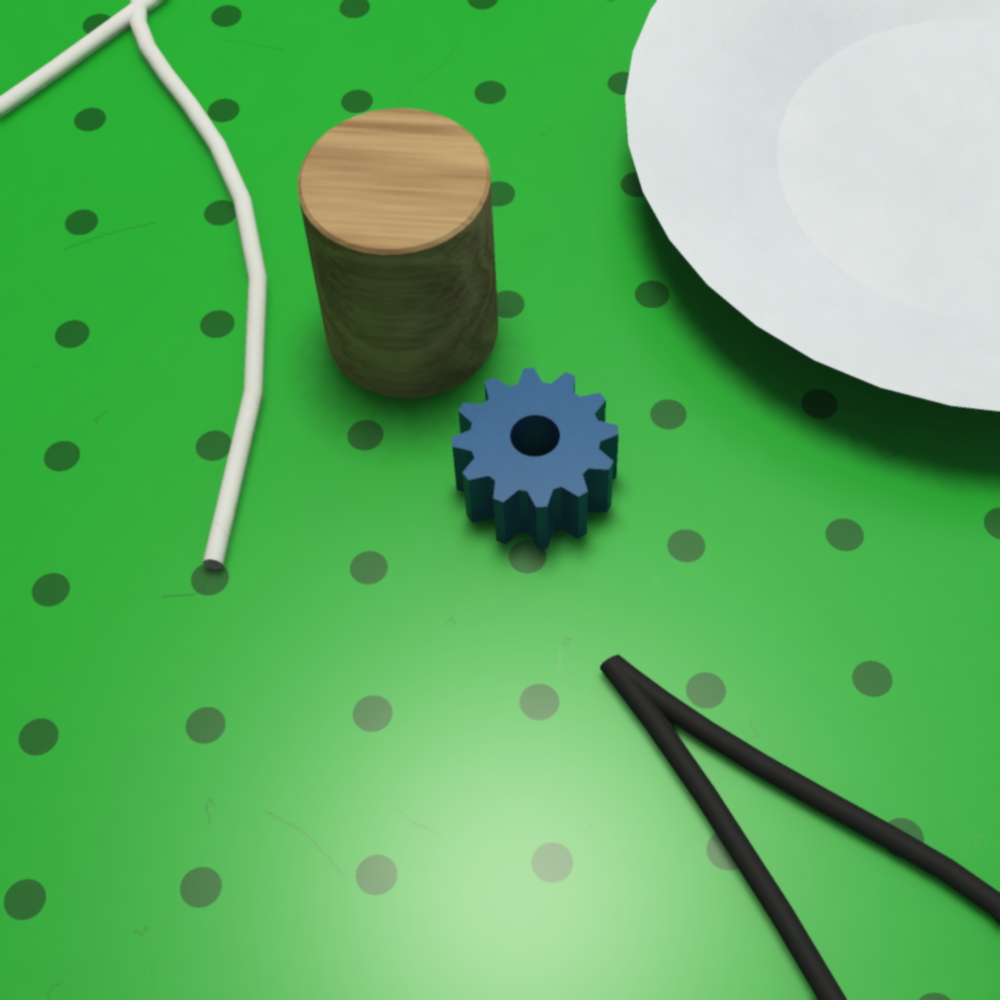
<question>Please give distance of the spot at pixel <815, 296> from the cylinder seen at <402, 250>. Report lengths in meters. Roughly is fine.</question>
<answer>0.10</answer>
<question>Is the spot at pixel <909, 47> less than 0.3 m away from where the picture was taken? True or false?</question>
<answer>false</answer>
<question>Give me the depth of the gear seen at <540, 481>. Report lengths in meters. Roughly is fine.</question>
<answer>0.35</answer>
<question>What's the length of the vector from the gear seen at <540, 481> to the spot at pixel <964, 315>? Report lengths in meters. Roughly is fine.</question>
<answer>0.11</answer>
